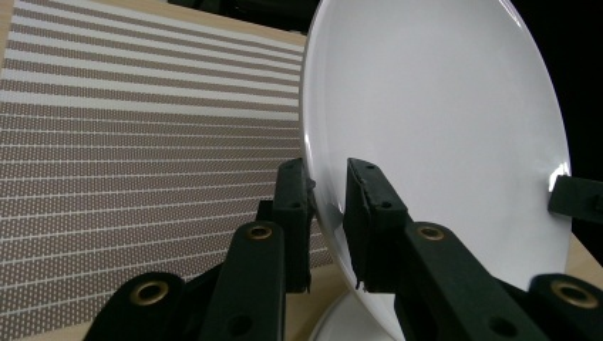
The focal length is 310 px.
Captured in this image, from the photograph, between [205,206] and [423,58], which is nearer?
[423,58]

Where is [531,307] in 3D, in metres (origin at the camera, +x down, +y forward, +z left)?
(0.026, 0.058, -0.044)

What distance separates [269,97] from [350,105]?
0.665 feet

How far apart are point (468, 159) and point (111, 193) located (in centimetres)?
22.2

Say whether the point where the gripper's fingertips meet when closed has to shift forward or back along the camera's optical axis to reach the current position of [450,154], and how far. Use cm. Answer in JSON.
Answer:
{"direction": "forward", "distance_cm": 6.0}

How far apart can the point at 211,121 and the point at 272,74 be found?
0.119 metres

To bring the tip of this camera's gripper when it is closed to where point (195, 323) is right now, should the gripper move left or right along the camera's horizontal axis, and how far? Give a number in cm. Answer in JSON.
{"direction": "left", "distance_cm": 3.0}

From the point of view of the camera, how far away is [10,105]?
205mm

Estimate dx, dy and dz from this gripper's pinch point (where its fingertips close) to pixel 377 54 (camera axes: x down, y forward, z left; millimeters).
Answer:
(-67, 44, -29)

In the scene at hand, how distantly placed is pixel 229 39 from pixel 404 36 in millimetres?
260

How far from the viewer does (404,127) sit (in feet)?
0.534

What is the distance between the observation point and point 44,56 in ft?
0.785

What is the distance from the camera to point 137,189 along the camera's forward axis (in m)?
0.207

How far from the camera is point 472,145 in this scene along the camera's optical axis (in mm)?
181

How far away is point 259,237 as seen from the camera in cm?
6.9

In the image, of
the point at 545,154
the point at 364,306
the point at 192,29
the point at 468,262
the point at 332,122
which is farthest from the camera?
the point at 192,29

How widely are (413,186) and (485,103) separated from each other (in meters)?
0.080

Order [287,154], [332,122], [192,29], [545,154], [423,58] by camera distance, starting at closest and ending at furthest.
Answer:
1. [332,122]
2. [423,58]
3. [545,154]
4. [287,154]
5. [192,29]

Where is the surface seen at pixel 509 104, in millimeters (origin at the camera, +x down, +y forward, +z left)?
(-43, 197, -134)

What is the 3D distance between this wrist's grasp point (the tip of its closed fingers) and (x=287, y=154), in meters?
0.179

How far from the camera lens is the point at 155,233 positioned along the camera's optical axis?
0.195 metres

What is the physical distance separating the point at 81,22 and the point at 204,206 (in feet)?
0.707

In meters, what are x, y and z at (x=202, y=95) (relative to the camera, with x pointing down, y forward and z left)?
(-0.070, 0.288, 0.093)

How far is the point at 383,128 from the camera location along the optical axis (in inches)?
6.06

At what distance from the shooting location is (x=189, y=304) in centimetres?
6.1
